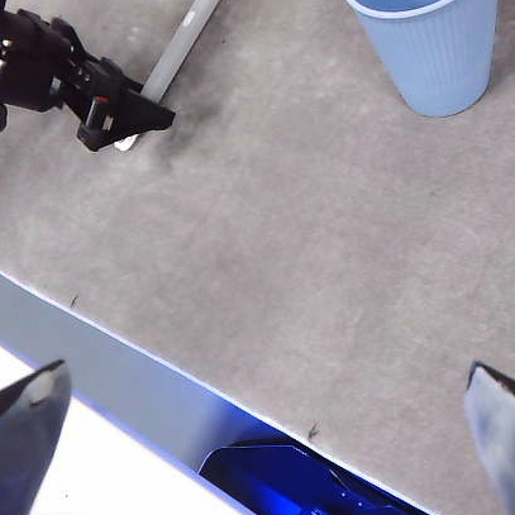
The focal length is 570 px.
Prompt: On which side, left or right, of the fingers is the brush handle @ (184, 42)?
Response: left

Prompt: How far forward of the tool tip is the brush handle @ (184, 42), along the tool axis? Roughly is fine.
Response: approx. 407 mm

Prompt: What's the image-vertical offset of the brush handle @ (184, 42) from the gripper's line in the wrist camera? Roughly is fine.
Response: up: 73 mm

